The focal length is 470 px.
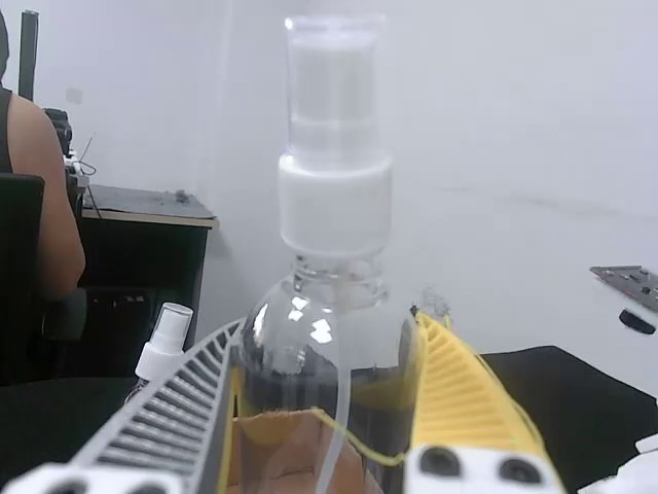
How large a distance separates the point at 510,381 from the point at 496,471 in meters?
0.576

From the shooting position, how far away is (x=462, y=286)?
0.921 metres

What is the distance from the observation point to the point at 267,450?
0.108 meters

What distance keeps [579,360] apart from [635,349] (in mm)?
71

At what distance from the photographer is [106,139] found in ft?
6.632

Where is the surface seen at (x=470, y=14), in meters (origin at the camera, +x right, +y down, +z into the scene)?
(0.317, -0.470, 0.971)

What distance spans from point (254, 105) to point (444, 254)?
121.5 cm

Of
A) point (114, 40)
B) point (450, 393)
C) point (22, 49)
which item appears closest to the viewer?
point (450, 393)

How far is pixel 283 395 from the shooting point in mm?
105

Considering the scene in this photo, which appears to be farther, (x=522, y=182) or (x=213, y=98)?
(x=213, y=98)

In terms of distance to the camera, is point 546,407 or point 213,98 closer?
point 546,407

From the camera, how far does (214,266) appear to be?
2.079 meters

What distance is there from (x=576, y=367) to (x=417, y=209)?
0.499m

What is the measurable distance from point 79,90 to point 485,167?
1.751 meters

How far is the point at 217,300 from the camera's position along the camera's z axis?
81.30 inches

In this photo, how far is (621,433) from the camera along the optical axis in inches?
19.93

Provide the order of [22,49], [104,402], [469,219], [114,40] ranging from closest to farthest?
1. [104,402]
2. [469,219]
3. [22,49]
4. [114,40]

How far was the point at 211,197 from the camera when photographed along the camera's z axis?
216.1 cm

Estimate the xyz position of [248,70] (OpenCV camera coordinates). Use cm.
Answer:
(-29.3, -72.6, 198.2)

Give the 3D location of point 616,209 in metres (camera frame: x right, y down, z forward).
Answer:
(0.433, -0.047, 0.679)

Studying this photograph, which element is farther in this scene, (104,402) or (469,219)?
(469,219)

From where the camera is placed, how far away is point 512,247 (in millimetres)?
830

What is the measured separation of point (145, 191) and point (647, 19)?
188.5cm
